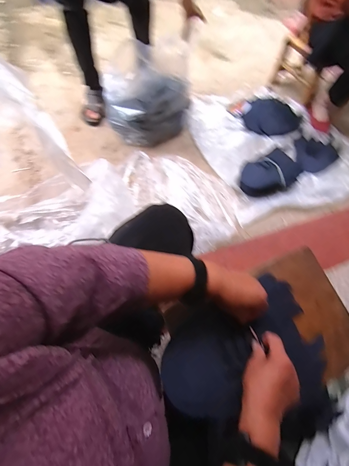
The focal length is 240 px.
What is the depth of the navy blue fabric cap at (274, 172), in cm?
107.7
